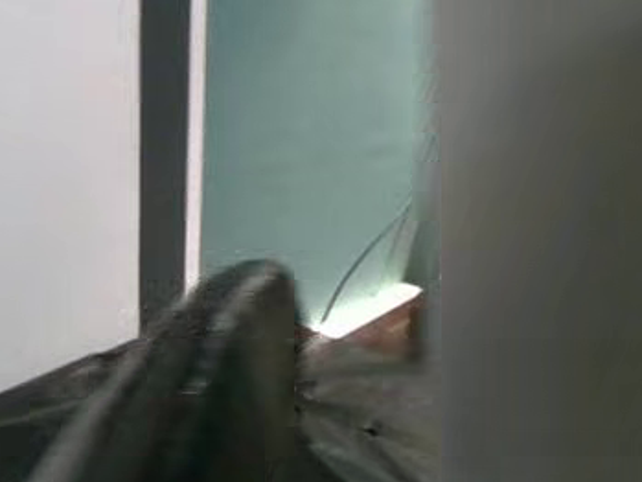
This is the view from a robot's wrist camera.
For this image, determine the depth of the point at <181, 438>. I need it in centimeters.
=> 6.8
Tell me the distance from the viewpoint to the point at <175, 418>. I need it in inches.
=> 2.7
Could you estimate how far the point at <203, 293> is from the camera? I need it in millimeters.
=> 89
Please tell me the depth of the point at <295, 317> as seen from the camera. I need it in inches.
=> 3.9
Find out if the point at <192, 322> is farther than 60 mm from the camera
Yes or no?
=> Yes.
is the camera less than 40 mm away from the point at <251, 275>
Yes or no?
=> No.
